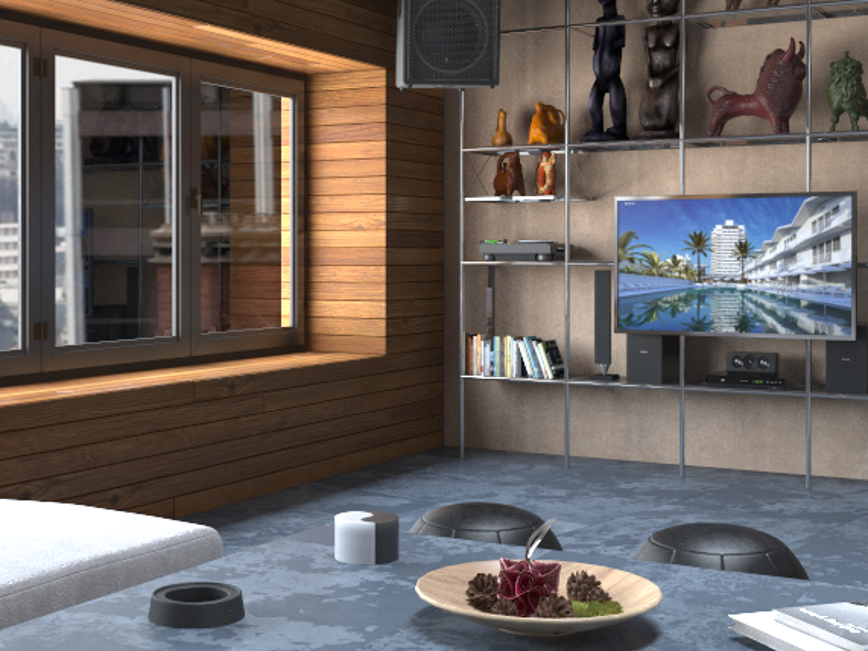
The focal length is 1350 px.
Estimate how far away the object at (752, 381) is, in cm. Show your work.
Opposite edges: (705, 383), (799, 387)
Physical size ≈ 43.4 cm
Size in the image = √((799 - 705)² + (387 - 383)²) = 94 px
Distance from the camera = focal length × physical size / size in the image = 1350 × 43.4 / 94 = 623.3 cm
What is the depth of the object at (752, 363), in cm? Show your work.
Opposite edges: (726, 363), (778, 364)
Physical size ≈ 24.1 cm
Size in the image = √((778 - 726)² + (364 - 363)²) = 52 px
Distance from the camera = focal length × physical size / size in the image = 1350 × 24.1 / 52 = 625.7 cm
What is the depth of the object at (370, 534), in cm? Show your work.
Opposite edges: (334, 537), (398, 537)
Physical size ≈ 12.7 cm
Size in the image = 398 - 334 = 64 px
Distance from the camera = focal length × physical size / size in the image = 1350 × 12.7 / 64 = 267.9 cm
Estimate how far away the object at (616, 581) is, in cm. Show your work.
Opposite edges: (416, 592), (662, 597)
Physical size ≈ 40.1 cm
Size in the image = √((662 - 416)² + (597 - 592)²) = 246 px
Distance from the camera = focal length × physical size / size in the image = 1350 × 40.1 / 246 = 220.1 cm
